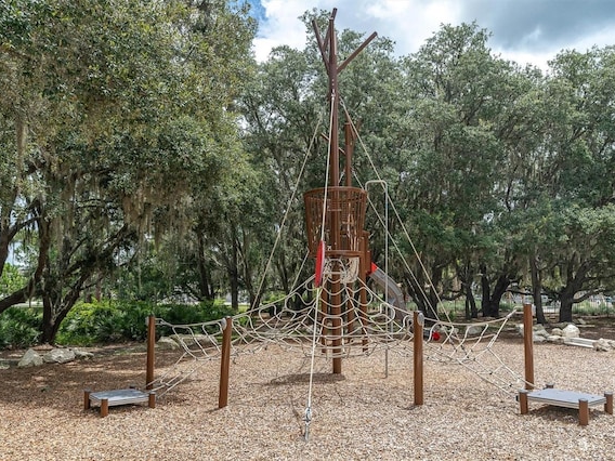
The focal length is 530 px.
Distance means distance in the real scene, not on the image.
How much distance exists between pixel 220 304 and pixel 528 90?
10.6 metres

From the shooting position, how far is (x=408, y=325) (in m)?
6.18

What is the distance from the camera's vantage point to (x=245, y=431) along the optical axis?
428cm

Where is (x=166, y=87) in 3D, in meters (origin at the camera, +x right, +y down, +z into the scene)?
(-1.62, -1.65, 6.09)

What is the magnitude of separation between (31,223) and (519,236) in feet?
32.8

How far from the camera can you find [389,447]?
3.79 m

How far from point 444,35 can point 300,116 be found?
14.6 feet

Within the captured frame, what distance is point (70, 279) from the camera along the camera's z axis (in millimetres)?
11783

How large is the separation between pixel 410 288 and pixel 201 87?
10.3m

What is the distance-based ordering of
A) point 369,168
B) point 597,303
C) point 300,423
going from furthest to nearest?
point 597,303, point 369,168, point 300,423

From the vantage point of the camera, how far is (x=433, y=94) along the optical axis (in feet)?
48.7

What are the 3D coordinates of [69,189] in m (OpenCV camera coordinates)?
(-3.81, -0.65, 8.50)

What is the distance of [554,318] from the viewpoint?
1902 cm

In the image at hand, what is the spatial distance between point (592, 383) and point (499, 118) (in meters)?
8.26

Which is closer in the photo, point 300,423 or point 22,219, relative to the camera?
point 300,423

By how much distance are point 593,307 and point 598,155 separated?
1255cm

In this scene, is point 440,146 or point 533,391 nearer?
point 533,391

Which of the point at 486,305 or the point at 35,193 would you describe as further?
the point at 486,305

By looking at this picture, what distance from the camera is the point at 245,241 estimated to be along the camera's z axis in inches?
546

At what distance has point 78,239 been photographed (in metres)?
11.7

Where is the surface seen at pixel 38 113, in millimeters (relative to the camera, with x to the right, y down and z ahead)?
(-3018, -1318, 5945)

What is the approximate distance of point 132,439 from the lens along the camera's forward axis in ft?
13.6

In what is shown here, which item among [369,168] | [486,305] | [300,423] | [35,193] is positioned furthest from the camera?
[486,305]
